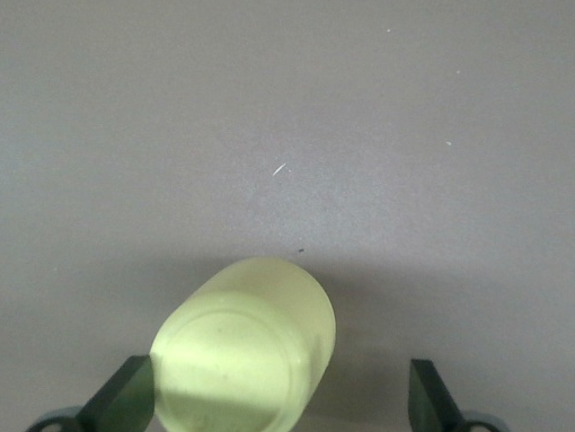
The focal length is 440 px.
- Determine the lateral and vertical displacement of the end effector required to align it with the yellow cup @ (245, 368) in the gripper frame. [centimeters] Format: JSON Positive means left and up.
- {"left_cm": 1.2, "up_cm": 0.9}
